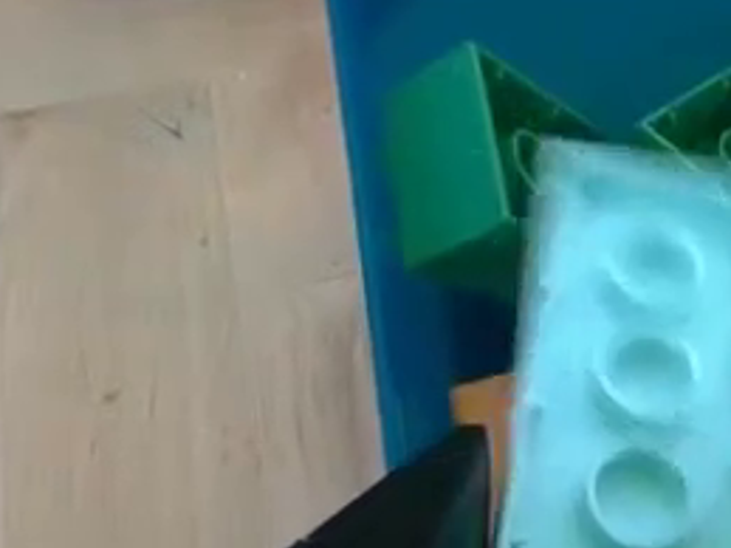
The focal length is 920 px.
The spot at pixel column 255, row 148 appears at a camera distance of 8.3 inches.
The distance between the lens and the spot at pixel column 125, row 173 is 8.4 inches.
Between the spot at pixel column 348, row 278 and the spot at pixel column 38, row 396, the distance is 2.5 inches.
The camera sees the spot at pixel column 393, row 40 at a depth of 6.1 inches.
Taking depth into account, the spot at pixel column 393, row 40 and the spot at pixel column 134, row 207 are 3.1 inches apart.
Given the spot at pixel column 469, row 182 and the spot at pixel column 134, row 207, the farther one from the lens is the spot at pixel column 134, row 207.
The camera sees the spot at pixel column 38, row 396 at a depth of 7.6 inches.
